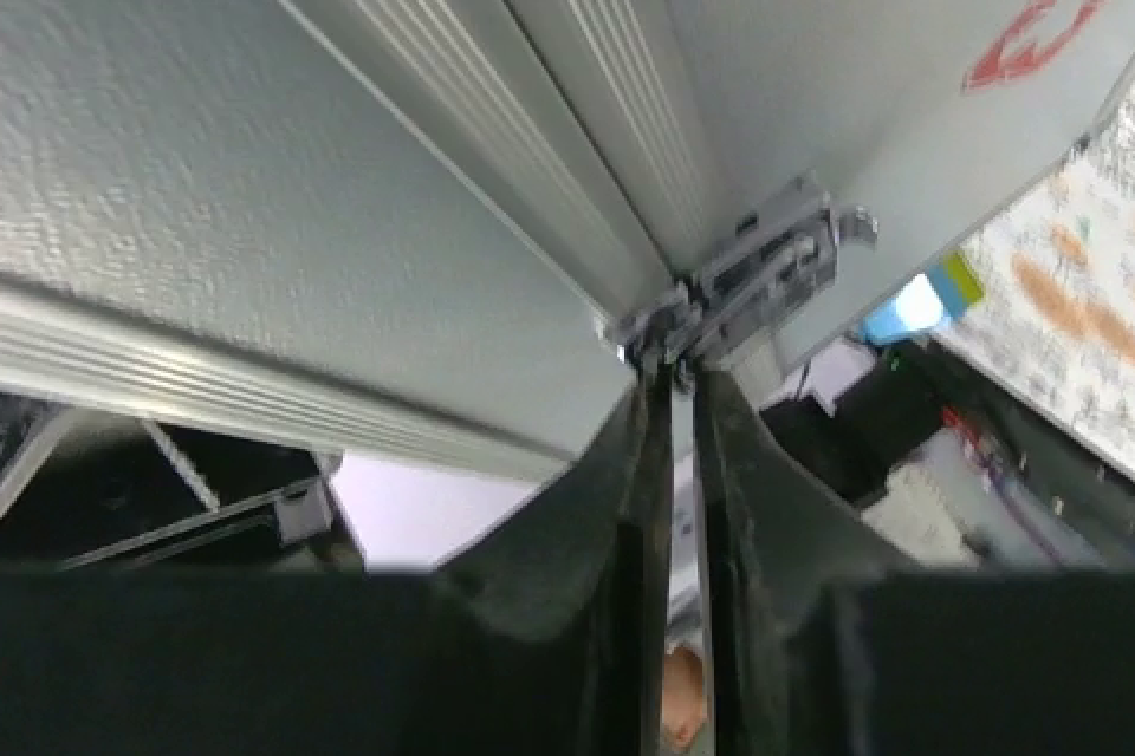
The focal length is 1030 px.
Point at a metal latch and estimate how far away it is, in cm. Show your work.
Position in the image: (769, 270)
Edge pixels: (655, 360), (837, 209)
Span in pixels = √((837 − 655)² + (360 − 209)²) = 236 px
True span ≈ 3.3 cm
Distance from the camera = focal length × true span / span in pixels = 1030 × 3.3 / 236 = 14.4 cm
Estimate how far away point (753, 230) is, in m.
0.140
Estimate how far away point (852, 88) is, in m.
0.125
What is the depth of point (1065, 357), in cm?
43.3
